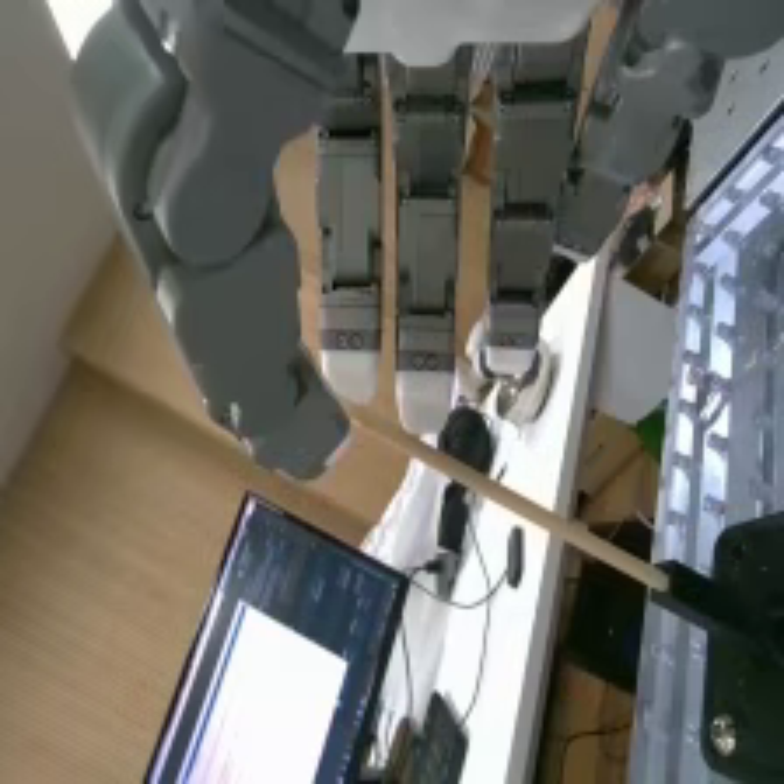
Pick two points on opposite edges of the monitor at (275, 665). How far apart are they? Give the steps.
Physical size: about 32.3 cm
Endpoints: (198, 638), (376, 701)
Apparent size = sqrt((376 - 198)^2 + (701 - 638)^2) = 189 px
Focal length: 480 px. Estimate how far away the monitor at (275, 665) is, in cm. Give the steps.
Distance = focal length * physical size / apparent size = 480 * 32.3 / 189 = 82.0 cm
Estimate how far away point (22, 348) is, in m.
2.240
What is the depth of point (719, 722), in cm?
17.4
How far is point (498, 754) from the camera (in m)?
0.499
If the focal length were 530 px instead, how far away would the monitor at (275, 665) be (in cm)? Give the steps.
Distance = focal length * physical size / apparent size = 530 * 32.3 / 189 = 90.6 cm
